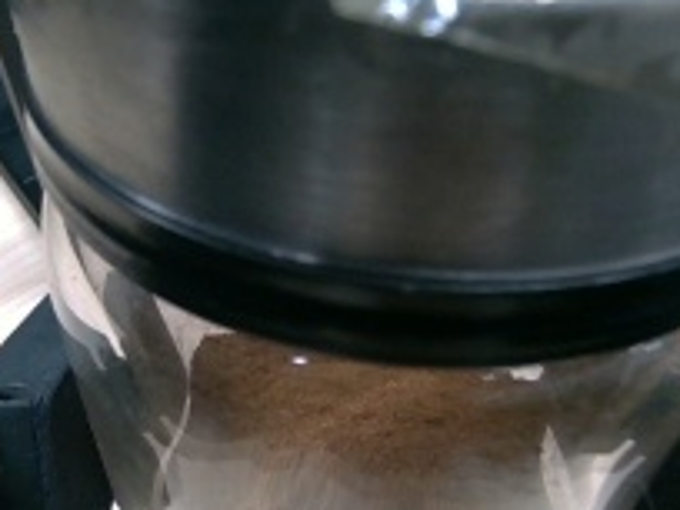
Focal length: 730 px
is the camera less than 0.07 meters away from the jar @ [381, 388]
Yes.

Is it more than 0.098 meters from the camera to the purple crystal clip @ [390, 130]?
No purple crystal clip in this image.

Estimate the camera's range to point [21, 168].
About 0.317 meters.

What depth does the camera see point [25, 398] at?
About 0.071 meters.

